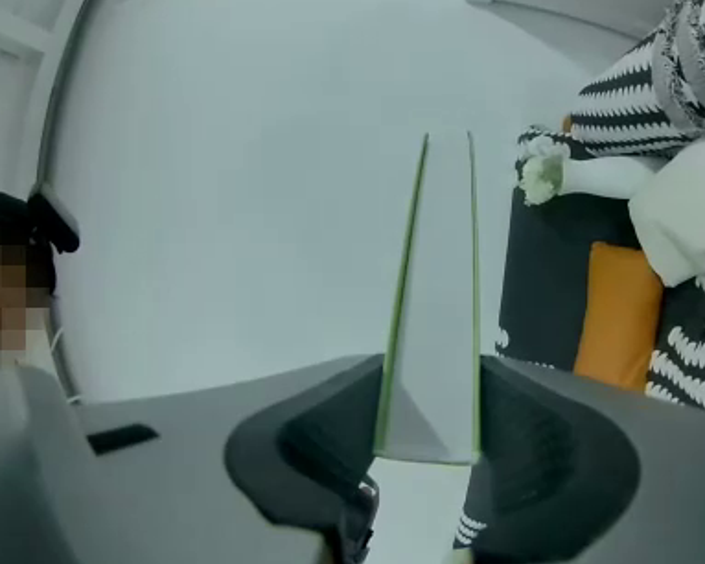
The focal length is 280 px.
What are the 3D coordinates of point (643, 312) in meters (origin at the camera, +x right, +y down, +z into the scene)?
(0.491, 0.083, 0.319)

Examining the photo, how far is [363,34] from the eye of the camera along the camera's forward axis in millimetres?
570

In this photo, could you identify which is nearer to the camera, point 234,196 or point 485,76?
point 485,76

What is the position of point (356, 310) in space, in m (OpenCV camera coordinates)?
(0.008, 0.074, 0.743)

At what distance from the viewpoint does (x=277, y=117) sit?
0.687 meters

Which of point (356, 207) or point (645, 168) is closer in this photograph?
point (645, 168)

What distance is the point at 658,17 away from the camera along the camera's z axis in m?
0.212

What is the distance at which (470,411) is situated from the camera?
0.326 feet

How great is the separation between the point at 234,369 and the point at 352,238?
0.577 meters

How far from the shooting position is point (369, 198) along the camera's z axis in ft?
2.186

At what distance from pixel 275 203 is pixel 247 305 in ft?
0.982

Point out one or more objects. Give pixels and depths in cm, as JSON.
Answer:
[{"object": "book", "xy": [433, 312], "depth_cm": 11.6}]

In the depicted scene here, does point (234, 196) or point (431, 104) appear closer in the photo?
point (431, 104)

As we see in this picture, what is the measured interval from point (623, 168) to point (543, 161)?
16.5 centimetres

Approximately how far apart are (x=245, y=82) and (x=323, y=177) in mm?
389

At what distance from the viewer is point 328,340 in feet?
2.577

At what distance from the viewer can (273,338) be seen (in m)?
0.835

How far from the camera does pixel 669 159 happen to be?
10.26 inches
